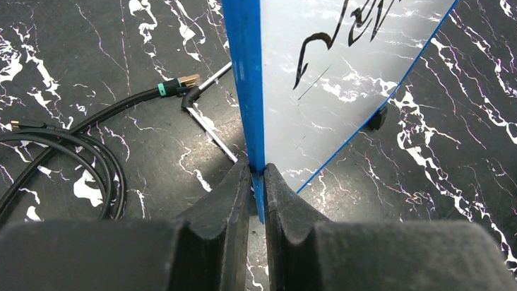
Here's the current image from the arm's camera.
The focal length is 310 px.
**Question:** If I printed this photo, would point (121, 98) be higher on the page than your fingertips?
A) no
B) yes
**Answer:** B

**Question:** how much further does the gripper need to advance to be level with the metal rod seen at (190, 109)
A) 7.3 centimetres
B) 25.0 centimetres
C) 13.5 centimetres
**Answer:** C

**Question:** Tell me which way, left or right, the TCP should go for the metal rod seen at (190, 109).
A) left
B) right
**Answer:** A

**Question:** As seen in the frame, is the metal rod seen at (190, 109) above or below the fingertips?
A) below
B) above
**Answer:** B

